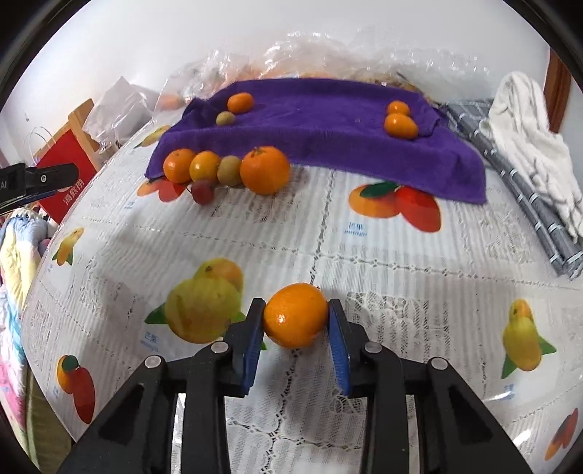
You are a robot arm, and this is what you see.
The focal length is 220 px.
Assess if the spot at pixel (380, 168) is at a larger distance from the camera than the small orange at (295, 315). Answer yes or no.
Yes.
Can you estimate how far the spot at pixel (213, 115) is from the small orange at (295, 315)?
The segment joining the small orange at (295, 315) and the spot at pixel (213, 115) has a length of 31.2 centimetres.
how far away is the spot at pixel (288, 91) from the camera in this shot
The spot at pixel (288, 91) appears at a camera distance of 31.1 centimetres.
